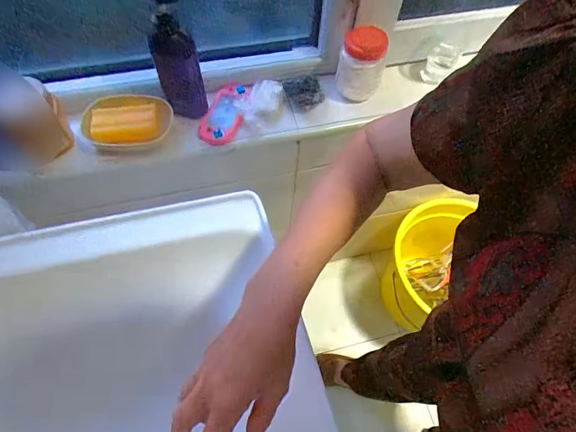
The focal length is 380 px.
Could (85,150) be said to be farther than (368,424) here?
No

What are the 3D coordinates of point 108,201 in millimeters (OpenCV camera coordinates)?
(-338, -28, 720)

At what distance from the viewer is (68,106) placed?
0.708 metres

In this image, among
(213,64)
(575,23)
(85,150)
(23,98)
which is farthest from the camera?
(213,64)

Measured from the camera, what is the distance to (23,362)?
0.406 meters

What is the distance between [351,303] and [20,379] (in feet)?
3.273

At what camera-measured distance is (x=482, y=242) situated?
1.006ft

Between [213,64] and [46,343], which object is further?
[213,64]

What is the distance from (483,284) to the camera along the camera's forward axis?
11.89 inches

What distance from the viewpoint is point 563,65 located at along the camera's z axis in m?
0.228

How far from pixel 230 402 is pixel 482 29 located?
0.809 meters

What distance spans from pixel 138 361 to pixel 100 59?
53.0 centimetres

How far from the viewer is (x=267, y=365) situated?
310 mm

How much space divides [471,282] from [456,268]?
16 mm

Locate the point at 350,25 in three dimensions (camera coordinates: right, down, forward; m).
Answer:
(0.114, -0.349, 0.702)

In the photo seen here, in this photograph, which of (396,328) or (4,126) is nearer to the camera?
(4,126)

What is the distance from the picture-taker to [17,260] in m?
0.444

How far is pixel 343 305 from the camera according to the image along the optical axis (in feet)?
4.112

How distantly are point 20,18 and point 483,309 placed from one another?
29.63 inches

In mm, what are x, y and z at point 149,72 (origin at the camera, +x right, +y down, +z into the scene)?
(-250, -260, 692)

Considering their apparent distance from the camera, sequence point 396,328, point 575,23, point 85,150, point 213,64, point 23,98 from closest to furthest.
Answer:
point 575,23
point 23,98
point 85,150
point 213,64
point 396,328

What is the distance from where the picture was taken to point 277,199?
2.755 feet

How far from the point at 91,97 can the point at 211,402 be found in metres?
0.631
